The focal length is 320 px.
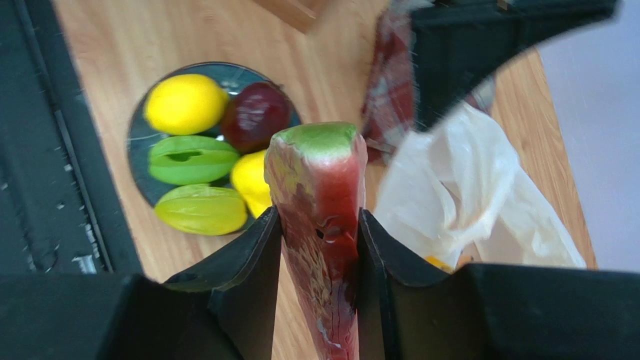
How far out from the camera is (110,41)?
1.270ft

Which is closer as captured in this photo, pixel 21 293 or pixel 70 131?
pixel 21 293

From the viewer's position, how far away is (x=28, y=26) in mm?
366

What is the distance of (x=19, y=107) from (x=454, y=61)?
44.9 cm

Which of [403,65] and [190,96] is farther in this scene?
[403,65]

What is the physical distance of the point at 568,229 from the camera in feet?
1.86

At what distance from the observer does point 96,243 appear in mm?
374

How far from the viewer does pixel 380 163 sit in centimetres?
46.0

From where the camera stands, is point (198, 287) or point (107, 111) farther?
point (107, 111)

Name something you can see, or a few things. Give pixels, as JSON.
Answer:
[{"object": "bag", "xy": [465, 187]}]

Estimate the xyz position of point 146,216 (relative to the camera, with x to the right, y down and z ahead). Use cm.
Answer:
(-20.6, 4.6, 39.0)

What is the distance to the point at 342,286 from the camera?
131 millimetres

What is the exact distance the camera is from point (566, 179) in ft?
1.86

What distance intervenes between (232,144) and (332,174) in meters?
0.28

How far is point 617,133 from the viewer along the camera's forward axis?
493mm

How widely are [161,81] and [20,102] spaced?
152 mm

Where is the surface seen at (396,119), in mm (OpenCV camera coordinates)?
(113, -83, 449)

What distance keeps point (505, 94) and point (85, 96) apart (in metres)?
0.62
